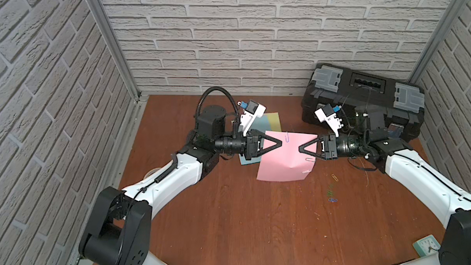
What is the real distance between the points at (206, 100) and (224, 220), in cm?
43.0
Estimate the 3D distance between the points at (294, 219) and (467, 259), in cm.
51.3
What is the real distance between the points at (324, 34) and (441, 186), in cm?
70.8
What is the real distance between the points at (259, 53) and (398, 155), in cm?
69.2
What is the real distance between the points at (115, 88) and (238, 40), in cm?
52.0
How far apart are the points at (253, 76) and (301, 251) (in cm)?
70.1
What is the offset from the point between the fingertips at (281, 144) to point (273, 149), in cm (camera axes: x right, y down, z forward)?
-2.1, 1.3, 0.0
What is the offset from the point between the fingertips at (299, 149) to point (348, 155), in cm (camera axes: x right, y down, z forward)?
11.6, 1.0, -5.4
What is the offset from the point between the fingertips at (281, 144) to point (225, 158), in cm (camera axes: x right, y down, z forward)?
-14.8, 3.7, -0.2
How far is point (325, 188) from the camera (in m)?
0.958
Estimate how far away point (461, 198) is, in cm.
47.6
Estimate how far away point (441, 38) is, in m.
1.019
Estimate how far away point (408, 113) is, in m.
0.934
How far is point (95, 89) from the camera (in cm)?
96.8
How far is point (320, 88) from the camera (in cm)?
101.1
